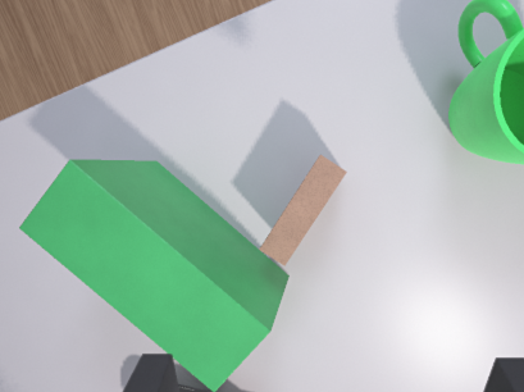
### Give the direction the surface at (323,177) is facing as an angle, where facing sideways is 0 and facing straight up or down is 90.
~90°.

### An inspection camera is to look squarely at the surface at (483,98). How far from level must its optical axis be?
~1°.

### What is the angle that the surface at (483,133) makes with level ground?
~88°.

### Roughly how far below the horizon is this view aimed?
~79°.

